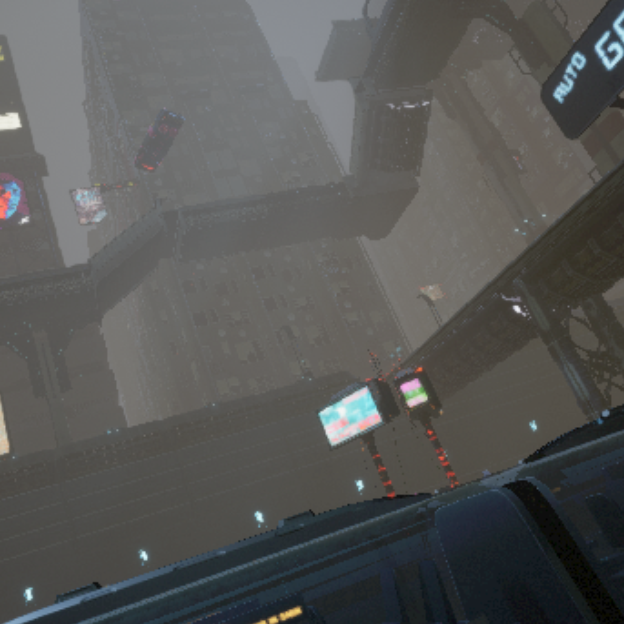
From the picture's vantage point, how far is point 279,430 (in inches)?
1264

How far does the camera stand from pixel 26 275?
108ft

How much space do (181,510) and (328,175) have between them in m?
38.2

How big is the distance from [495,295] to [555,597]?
64.2 feet

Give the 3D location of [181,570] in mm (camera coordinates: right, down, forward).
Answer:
(-1524, 2987, 6392)

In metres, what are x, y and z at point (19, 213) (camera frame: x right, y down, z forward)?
(-22.95, -7.63, 43.76)

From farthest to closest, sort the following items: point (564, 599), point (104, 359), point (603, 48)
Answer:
point (104, 359) → point (603, 48) → point (564, 599)

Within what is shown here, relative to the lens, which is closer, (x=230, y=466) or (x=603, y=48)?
(x=603, y=48)

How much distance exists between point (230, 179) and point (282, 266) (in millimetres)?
9293

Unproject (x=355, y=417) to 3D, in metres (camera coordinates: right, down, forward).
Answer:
(1.42, 3.69, 20.20)

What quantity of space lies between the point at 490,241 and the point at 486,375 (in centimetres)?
4564

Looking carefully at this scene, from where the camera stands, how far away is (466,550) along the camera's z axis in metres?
8.31

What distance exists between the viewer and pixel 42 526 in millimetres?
26406

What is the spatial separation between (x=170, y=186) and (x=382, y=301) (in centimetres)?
2108

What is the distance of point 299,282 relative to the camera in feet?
167

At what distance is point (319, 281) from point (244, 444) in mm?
21651

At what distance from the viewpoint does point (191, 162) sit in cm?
5389

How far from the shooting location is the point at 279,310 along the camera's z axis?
47.4 meters

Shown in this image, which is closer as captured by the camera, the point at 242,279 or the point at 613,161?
the point at 613,161

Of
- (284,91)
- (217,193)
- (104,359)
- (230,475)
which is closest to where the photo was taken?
(230,475)

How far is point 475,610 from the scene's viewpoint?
839 cm

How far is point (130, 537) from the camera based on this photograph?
2722 centimetres

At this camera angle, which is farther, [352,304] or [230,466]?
[352,304]
